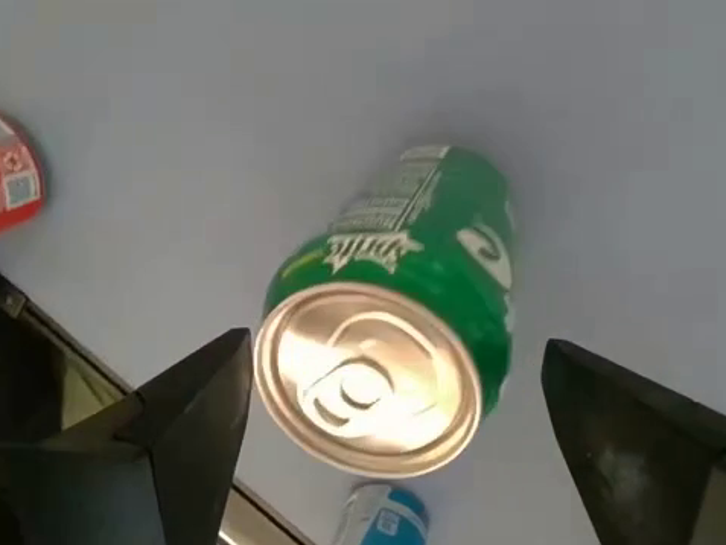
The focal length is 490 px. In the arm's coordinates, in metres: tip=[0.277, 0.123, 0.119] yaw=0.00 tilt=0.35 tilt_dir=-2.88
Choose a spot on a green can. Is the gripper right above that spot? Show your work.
Green can: pixel (390, 343)
Spot straight below the gripper: (404, 359)
Error right in the image ≈ 0.000 m
Error up in the image ≈ 0.014 m
Image right, in the arm's axes = (cos(yaw), sin(yaw)) = (cos(0.00), sin(0.00)) = (1.000, 0.000)
Image up, in the arm's axes = (-sin(yaw), cos(yaw)) = (0.000, 1.000)
Move = error right × image right + error up × image up = 0.000 × (1.000, 0.000) + 0.014 × (0.000, 1.000) = (0.000, 0.014) m
New position = tip + move = (0.277, 0.123) + (0.000, 0.014) = (0.277, 0.137) m
Length of the move = √(0.000² + 0.014²) = 0.014 m
Lined up (within 0.02 m)? 0.014 < 0.02, so yes
